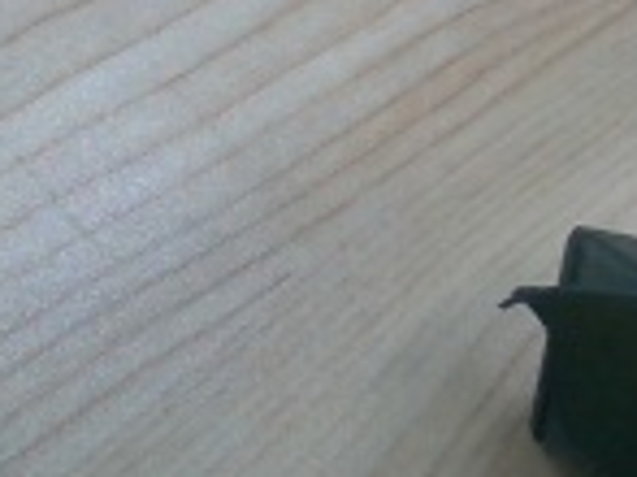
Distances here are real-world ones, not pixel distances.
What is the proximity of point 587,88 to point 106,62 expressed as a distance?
2.46 inches

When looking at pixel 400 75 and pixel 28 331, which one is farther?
pixel 400 75

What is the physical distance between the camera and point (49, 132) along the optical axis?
114 millimetres

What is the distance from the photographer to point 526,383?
0.367ft

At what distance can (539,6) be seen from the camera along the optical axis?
0.139 metres

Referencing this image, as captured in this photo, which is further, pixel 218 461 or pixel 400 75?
pixel 400 75

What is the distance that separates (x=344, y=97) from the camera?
126 mm

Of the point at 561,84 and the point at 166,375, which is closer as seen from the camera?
the point at 166,375

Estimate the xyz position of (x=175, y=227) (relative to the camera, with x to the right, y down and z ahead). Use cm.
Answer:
(-1.7, -0.1, 11.2)

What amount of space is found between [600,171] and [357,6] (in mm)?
38

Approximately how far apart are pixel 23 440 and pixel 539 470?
0.056m

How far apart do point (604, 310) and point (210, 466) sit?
0.136ft

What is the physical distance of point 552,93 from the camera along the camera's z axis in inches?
5.21

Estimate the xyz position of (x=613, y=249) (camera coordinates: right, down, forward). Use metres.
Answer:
(0.025, 0.001, 0.089)

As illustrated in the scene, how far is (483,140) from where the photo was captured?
127mm

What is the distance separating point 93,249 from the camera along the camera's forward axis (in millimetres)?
108

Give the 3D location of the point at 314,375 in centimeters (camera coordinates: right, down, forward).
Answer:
(-0.1, 1.5, 10.7)

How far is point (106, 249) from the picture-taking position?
0.356 ft

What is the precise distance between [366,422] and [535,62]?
56mm

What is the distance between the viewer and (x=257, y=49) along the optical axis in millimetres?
126

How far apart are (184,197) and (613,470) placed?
55 mm
